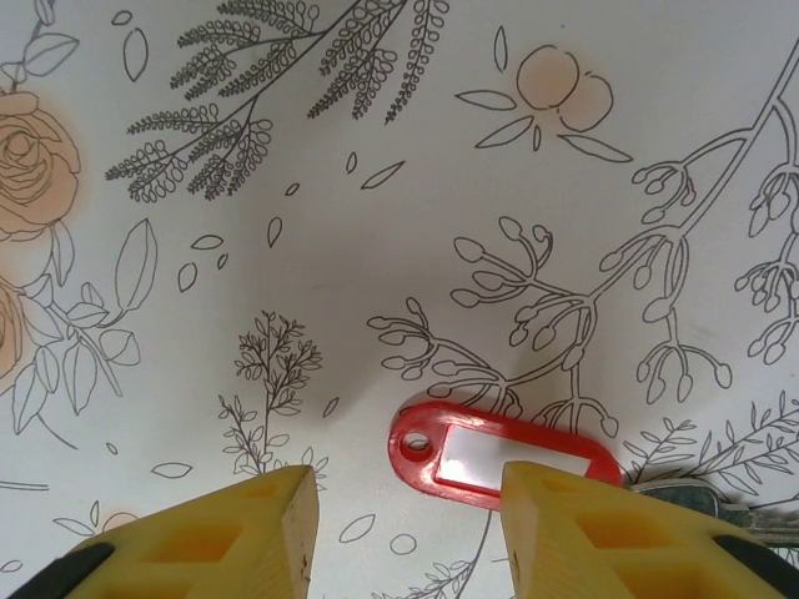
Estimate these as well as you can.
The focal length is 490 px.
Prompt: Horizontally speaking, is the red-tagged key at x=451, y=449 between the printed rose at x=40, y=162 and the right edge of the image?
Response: Yes

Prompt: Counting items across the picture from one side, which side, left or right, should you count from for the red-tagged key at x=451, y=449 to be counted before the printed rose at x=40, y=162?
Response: Right

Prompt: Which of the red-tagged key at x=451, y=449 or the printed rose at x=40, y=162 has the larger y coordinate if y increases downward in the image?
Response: The red-tagged key

